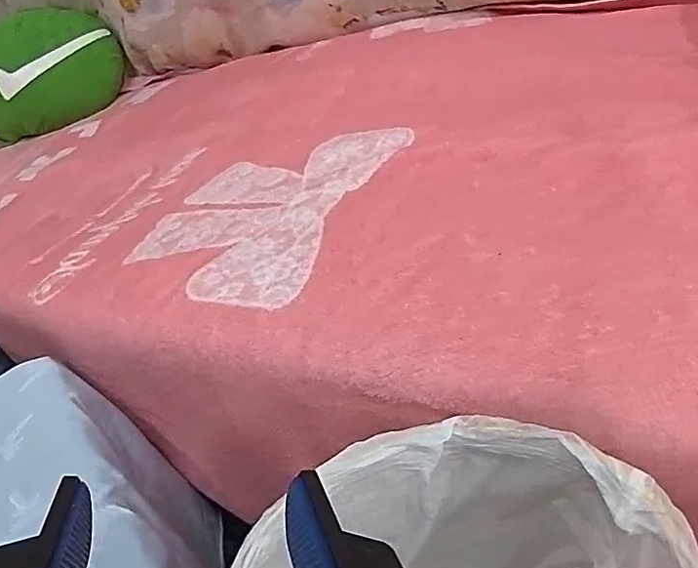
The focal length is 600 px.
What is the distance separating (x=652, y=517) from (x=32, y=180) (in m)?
0.94

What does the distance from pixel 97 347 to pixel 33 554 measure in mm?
454

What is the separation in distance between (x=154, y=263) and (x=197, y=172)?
18.9 centimetres

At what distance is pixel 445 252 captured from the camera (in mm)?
428

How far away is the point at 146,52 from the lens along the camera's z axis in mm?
1141

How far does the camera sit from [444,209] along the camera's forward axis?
0.47 metres

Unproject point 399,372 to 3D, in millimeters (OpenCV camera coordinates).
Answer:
(31, 51, 357)

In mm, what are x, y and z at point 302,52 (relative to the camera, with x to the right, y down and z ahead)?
(-59, -379, 942)

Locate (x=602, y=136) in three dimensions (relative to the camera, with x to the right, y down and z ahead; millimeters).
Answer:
(226, -129, 484)

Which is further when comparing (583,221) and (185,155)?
(185,155)

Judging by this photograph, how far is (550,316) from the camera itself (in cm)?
35.2

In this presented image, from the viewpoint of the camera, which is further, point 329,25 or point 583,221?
point 329,25

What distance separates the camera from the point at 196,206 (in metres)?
0.60

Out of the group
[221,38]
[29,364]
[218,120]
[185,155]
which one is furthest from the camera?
[221,38]

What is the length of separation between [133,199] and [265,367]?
0.37 m

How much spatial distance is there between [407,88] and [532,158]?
9.23 inches

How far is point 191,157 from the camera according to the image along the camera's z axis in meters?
0.72

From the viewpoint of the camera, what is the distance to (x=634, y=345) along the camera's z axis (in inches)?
12.44

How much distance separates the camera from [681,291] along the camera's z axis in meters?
0.33

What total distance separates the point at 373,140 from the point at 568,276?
0.28 meters

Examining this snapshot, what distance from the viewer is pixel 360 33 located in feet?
3.02

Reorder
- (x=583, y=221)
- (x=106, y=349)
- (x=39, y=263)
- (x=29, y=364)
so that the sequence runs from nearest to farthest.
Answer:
(x=583, y=221), (x=106, y=349), (x=29, y=364), (x=39, y=263)

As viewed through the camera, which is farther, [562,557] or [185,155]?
[185,155]
